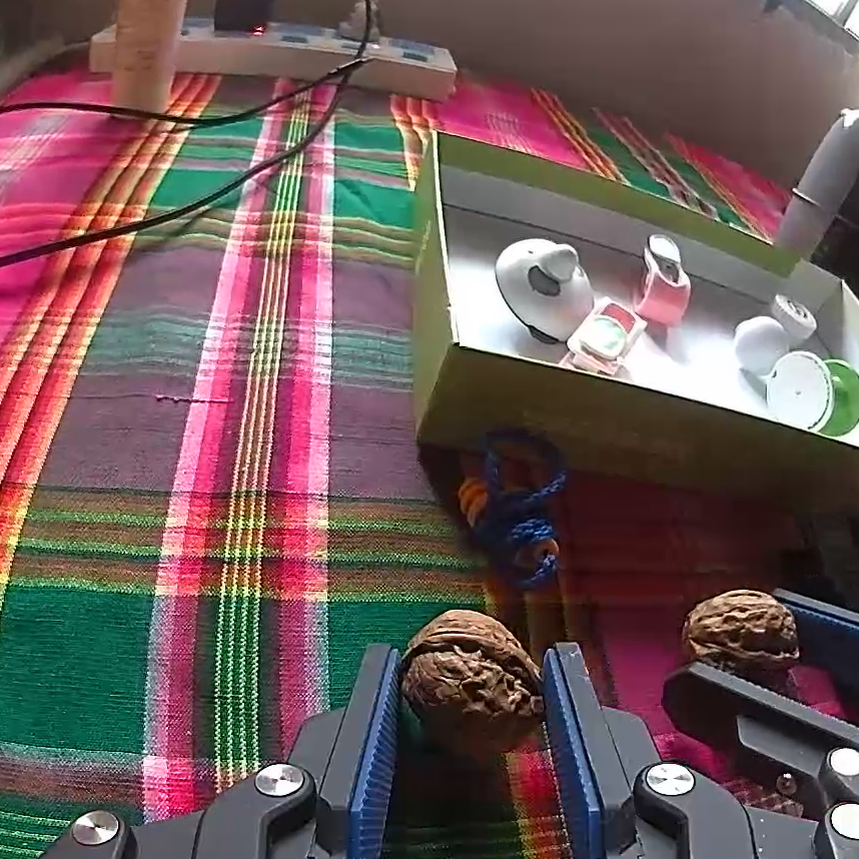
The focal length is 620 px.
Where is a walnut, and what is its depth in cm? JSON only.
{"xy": [473, 685], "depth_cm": 10.6}
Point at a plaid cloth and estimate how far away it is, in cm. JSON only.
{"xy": [45, 541], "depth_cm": 11.7}
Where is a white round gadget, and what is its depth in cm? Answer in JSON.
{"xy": [546, 287], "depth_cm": 19.7}
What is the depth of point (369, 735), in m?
0.090
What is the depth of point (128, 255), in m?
0.178
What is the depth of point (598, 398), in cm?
15.3
